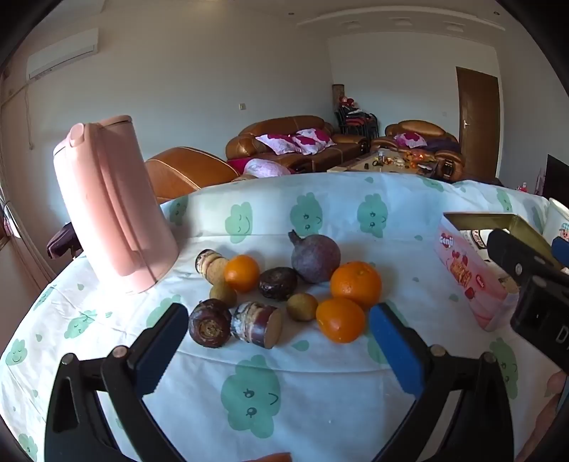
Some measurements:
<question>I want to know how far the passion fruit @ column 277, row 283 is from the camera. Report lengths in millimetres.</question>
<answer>192 millimetres</answer>
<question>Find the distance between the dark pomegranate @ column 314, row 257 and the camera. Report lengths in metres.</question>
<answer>0.194 metres</answer>
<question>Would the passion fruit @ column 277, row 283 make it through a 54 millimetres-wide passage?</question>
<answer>yes</answer>
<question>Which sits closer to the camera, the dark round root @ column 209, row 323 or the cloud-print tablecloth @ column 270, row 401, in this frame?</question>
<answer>the cloud-print tablecloth</answer>
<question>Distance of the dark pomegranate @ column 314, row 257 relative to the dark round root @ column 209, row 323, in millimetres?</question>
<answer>107 millimetres</answer>
